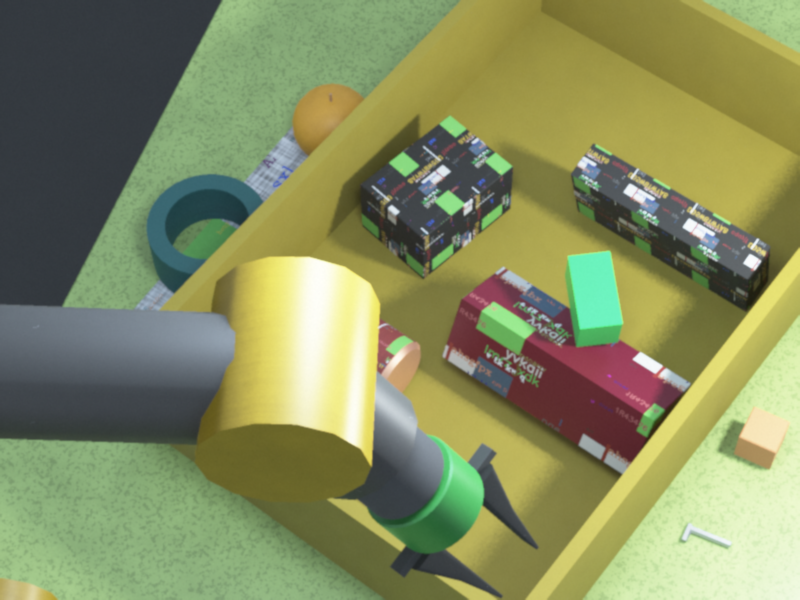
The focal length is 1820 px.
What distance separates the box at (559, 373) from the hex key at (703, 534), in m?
0.18
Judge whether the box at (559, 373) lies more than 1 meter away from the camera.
yes
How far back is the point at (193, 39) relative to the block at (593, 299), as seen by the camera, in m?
1.15
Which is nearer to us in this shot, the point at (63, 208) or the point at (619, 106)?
point at (619, 106)
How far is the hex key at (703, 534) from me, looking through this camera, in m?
1.51
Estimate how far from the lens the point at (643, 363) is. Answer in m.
1.52
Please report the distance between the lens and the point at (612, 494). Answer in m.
1.40
